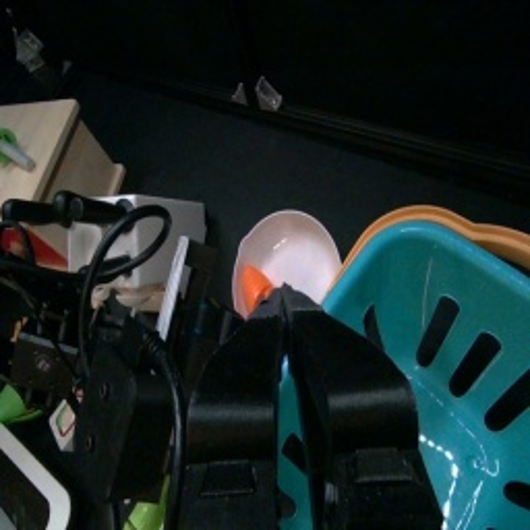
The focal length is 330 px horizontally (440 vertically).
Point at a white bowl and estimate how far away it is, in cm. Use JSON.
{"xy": [288, 253], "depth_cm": 37.1}
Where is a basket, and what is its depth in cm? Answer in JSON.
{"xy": [444, 311], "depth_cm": 25.4}
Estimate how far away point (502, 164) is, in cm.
33.4
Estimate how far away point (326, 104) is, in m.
0.42
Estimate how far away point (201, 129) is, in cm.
51.1
